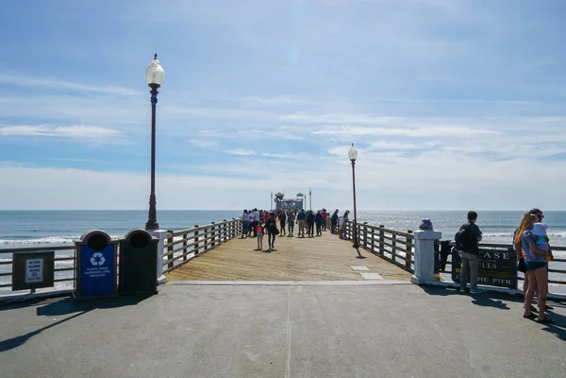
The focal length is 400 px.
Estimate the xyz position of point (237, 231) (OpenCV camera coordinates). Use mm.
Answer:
(-3057, 2805, 26719)

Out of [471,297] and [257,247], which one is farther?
[257,247]

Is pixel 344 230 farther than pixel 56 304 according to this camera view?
Yes

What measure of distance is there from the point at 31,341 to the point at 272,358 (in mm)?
3185

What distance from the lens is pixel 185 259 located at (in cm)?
1270

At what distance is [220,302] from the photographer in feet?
23.8

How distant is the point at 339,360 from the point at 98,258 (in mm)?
5081

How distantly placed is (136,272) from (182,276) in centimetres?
254

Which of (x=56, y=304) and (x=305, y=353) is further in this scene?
(x=56, y=304)

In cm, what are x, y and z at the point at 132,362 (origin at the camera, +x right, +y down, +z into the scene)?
(-171, 197, 455)

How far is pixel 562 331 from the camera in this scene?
5664 millimetres

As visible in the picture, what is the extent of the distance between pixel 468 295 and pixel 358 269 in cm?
369

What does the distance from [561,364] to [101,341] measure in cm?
555

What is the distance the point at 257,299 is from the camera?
24.7 ft

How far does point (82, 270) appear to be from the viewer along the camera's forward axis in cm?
736

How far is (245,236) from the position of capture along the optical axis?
2481 cm

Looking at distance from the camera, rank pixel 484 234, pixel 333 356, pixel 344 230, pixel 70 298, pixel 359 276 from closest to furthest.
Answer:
pixel 333 356, pixel 70 298, pixel 359 276, pixel 344 230, pixel 484 234

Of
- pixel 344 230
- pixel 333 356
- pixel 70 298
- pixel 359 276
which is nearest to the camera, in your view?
pixel 333 356

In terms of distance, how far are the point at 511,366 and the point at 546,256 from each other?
97.5 inches

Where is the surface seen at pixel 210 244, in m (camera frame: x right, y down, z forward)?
(-3.15, 2.41, 17.44)

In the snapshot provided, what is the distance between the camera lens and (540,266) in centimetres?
613

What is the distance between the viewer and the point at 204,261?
13.1 m

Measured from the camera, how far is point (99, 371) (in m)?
4.30
